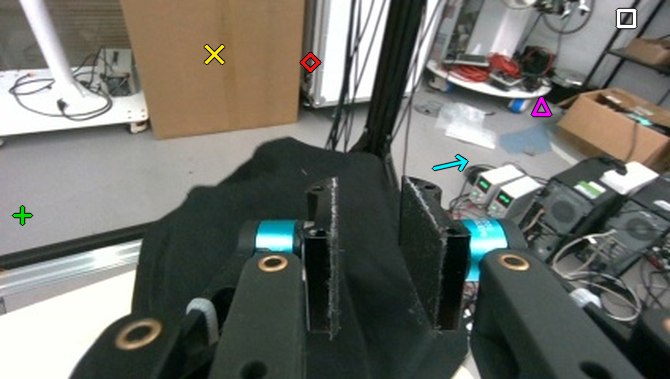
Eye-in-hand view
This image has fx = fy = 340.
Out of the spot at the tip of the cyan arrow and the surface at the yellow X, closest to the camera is the surface at the yellow X.
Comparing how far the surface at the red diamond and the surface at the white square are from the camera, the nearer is the surface at the red diamond.
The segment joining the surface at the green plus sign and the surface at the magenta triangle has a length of 3.07m.
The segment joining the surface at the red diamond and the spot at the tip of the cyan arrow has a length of 0.98m.
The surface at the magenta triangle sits 2.54m from the camera.
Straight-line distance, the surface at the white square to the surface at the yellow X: 2.54m.
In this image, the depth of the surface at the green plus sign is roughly 1.26m.
